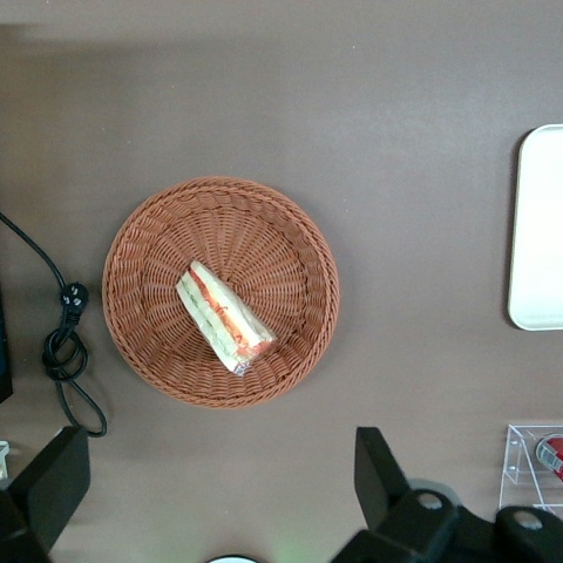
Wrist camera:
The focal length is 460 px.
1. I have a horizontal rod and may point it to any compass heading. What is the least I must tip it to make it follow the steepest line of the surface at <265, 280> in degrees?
2 deg
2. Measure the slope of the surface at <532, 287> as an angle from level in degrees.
0 deg
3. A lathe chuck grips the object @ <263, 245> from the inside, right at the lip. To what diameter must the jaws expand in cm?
27.3 cm
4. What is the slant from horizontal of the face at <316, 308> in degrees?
60 deg
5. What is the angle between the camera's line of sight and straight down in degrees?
11 deg
